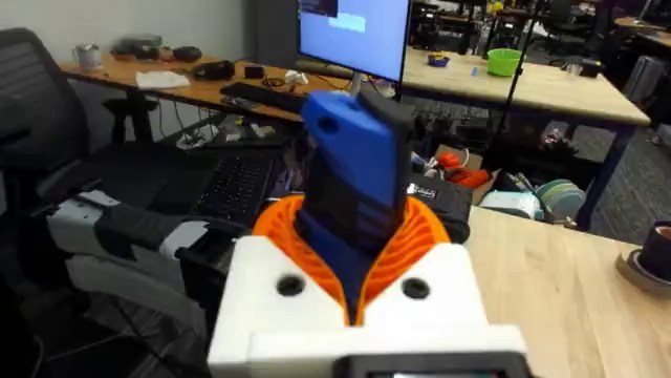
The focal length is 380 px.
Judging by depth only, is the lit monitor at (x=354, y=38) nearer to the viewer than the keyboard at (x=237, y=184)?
No
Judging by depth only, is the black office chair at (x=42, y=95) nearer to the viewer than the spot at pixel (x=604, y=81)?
Yes
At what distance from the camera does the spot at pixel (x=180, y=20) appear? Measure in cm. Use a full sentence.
From the viewpoint of this photo, the spot at pixel (x=180, y=20) is 272.6 centimeters away.
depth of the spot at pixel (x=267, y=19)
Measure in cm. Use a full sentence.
The distance between the lens and the spot at pixel (x=267, y=19) is 343.4 centimeters.
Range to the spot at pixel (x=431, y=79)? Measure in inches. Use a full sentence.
The estimated depth of the spot at pixel (x=431, y=79) from the camera is 84.7 inches.
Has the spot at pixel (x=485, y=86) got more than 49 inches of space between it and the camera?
Yes
